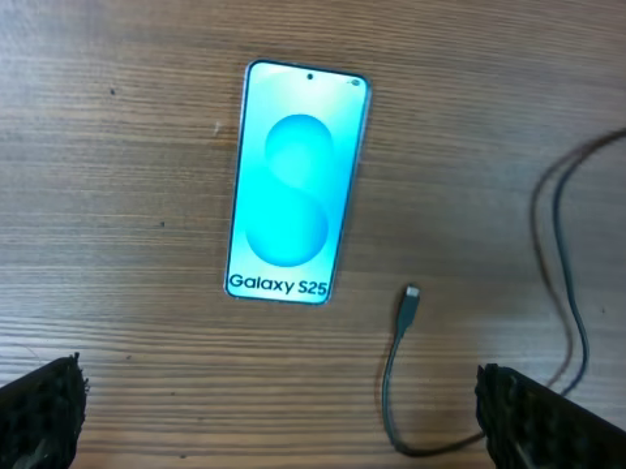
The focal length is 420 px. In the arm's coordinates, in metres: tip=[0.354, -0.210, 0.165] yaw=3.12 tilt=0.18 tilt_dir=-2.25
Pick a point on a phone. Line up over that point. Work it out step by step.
Phone: at (305, 102)
Spot straight below the gripper: (258, 203)
Gap right in the picture ≈ 0.028 m
Gap up in the picture ≈ 0.060 m
Picture right, in the arm's axes = (cos(yaw), sin(yaw)) = (cos(3.12), sin(3.12)) = (-1.000, 0.022)
Picture up, in the arm's axes = (-sin(yaw), cos(yaw)) = (-0.022, -1.000)
Move = gap right × picture right + gap up × picture up = 0.028 × (-1.000, 0.022) + 0.060 × (-0.022, -1.000) = (-0.029, -0.059) m
New position = tip + move = (0.354, -0.210) + (-0.029, -0.059) = (0.325, -0.269) m
Distance to move = √((-0.029)² + (-0.059)²) = 0.066 m
Lined up before moving (within 0.02 m)? 0.066 ≥ 0.02, so no
